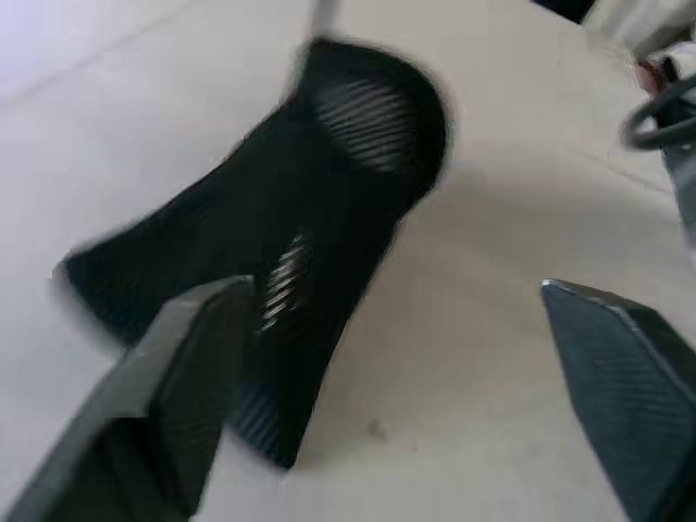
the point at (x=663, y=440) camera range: 2.4 in.
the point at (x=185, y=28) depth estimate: 9.6 in.
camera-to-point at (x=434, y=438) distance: 5.9 in.
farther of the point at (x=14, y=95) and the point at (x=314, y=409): The point at (x=14, y=95).
